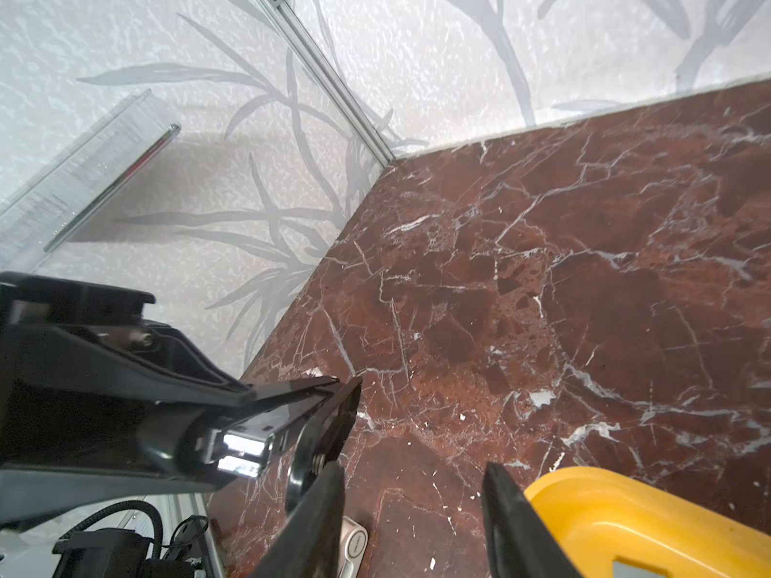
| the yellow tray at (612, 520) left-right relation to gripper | right |
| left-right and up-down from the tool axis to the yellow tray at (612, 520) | right 13 cm, down 13 cm |
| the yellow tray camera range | 21 cm |
